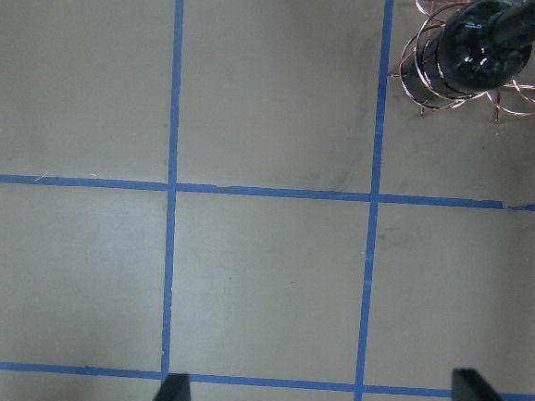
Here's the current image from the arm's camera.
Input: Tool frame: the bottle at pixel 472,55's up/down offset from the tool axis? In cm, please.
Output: up by 17.1
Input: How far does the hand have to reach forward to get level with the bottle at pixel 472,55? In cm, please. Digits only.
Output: 18.6
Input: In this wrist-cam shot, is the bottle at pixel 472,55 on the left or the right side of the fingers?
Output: right
